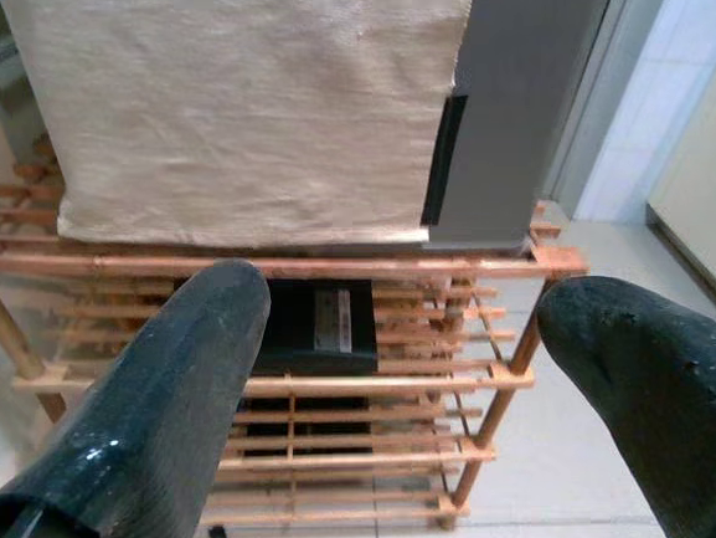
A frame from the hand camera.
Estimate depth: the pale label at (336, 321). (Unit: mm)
Maybe 597 mm.
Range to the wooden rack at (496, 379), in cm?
The camera is 59.6 cm from the wooden rack at (496, 379).
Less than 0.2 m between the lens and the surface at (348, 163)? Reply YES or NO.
NO
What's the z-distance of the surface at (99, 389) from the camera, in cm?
It's 6.2 cm away.
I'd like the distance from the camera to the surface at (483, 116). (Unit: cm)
Somewhere near 38.0 cm.
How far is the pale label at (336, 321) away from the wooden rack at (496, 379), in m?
I'd say 0.203 m.
